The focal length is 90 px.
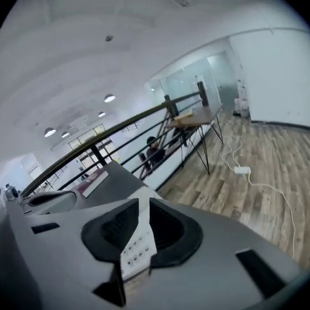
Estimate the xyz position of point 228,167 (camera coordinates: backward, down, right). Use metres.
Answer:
(-1.185, 0.183, 1.102)

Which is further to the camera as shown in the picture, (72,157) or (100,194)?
(72,157)

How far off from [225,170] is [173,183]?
793 mm

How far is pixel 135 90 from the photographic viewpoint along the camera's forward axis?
3.928m

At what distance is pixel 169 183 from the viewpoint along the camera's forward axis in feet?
4.427

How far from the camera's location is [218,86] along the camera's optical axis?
3.067 meters

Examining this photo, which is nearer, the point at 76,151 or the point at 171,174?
the point at 76,151

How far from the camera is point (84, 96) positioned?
3.466 meters

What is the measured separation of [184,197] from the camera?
1.083 metres

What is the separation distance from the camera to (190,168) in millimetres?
1462

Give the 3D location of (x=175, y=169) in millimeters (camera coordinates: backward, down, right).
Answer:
(-1493, 244, 347)

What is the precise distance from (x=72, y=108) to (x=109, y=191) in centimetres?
613.4

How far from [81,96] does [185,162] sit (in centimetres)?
562.4

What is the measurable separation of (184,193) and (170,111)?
3285 mm

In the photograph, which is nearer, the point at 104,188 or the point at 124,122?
the point at 104,188

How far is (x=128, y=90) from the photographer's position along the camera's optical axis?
165.85 inches

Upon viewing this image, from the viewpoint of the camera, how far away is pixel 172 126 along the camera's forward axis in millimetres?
1170
